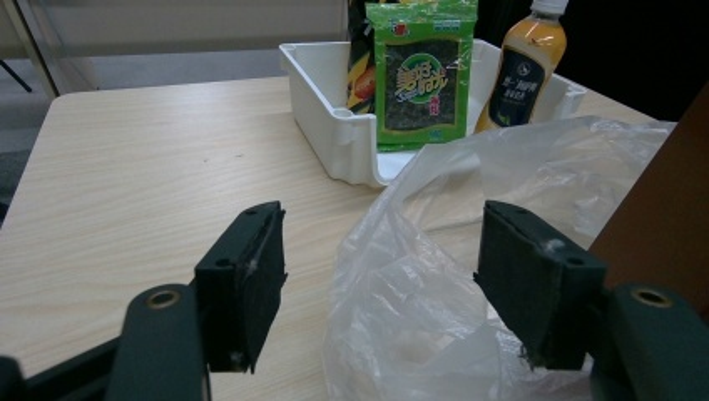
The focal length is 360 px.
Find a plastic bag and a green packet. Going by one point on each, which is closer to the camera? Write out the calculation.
Plastic bag: at (422, 346), depth: about 16.7 cm
Green packet: at (422, 30), depth: about 36.7 cm
Depths: 16.7 < 36.7
Closer to the camera: plastic bag
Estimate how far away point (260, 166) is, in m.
0.367
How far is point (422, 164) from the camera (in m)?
0.212
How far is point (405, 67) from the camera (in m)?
0.378
